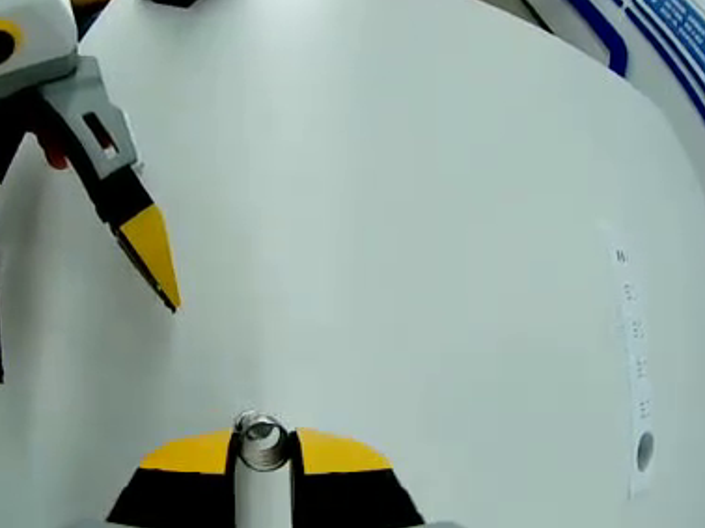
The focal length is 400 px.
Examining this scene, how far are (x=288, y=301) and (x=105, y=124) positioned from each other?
146mm

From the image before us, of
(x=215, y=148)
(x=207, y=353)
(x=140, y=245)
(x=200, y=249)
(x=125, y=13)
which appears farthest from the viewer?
(x=125, y=13)

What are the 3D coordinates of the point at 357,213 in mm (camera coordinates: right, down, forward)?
(4, -36, 279)

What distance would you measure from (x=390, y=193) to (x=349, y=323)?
0.357 ft

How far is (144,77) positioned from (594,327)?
46.1 centimetres

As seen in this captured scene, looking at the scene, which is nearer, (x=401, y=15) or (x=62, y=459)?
(x=62, y=459)

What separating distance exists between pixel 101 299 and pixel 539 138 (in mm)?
452

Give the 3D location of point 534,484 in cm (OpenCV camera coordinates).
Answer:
(14.5, 16.2, 24.0)

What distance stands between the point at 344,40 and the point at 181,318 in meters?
0.326

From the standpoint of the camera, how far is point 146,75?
276 mm

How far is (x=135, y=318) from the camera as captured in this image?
0.202 meters

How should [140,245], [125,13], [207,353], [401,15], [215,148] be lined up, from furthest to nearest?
[401,15]
[125,13]
[215,148]
[207,353]
[140,245]

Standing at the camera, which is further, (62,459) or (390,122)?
(390,122)

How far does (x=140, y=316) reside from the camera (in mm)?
204

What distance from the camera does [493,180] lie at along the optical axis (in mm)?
343

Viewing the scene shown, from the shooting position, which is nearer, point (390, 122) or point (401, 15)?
point (390, 122)

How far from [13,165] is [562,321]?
0.461 meters

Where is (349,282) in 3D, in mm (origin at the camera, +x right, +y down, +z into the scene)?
(-2, 12, 256)

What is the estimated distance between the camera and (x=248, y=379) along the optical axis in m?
0.211

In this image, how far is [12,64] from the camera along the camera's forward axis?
0.311 feet

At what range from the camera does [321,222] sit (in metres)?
0.267

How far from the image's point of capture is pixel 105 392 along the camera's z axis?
180 millimetres

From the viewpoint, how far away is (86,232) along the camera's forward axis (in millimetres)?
211
